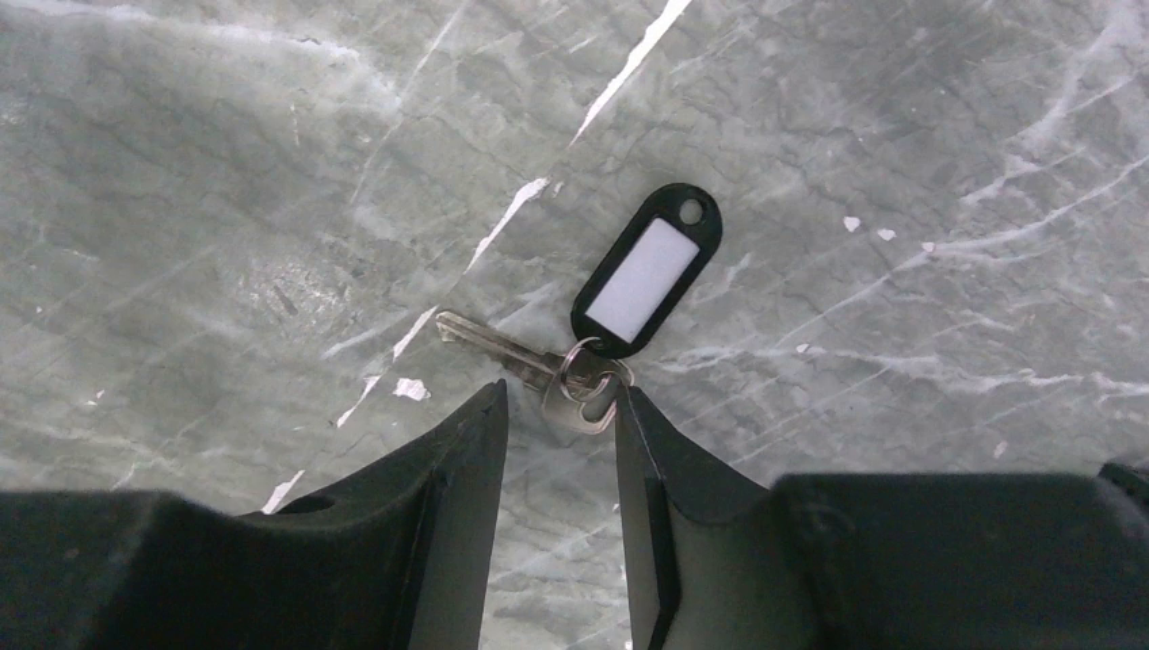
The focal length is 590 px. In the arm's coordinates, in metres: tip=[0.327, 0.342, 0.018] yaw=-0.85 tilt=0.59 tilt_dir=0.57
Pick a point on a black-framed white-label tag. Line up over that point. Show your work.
Black-framed white-label tag: pixel (648, 278)
Spot straight below the gripper: (561, 386)
Error right in the image ≈ 0.022 m
Error up in the image ≈ 0.030 m
Image right, in the arm's axes = (cos(yaw), sin(yaw)) = (cos(-0.85), sin(-0.85)) = (0.660, -0.751)
Image up, in the arm's axes = (-sin(yaw), cos(yaw)) = (0.751, 0.660)
Move = error right · image right + error up · image up = 0.022 · (0.660, -0.751) + 0.030 · (0.751, 0.660) = (0.037, 0.003) m
Goal = tip + move = (0.327, 0.342) + (0.037, 0.003) = (0.364, 0.345) m
Distance to move = √(0.037² + 0.003²) = 0.037 m
Lined up to begin with (within 0.02 m)? 0.037 ≥ 0.02, so no
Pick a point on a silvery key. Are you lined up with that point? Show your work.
Silvery key: pixel (522, 358)
Spot straight below the gripper: (561, 386)
Error right in the image ≈ -0.010 m
Error up in the image ≈ 0.009 m
Image right, in the arm's axes = (cos(yaw), sin(yaw)) = (cos(-0.85), sin(-0.85)) = (0.660, -0.751)
Image up, in the arm's axes = (-sin(yaw), cos(yaw)) = (0.751, 0.660)
Move = error right · image right + error up · image up = -0.010 · (0.660, -0.751) + 0.009 · (0.751, 0.660) = (0.000, 0.013) m
Goal = tip + move = (0.327, 0.342) + (0.000, 0.013) = (0.327, 0.355) m
Distance to move = √(0.000² + 0.013²) = 0.013 m
Lined up (within 0.02 m)? 0.013 < 0.02, so yes
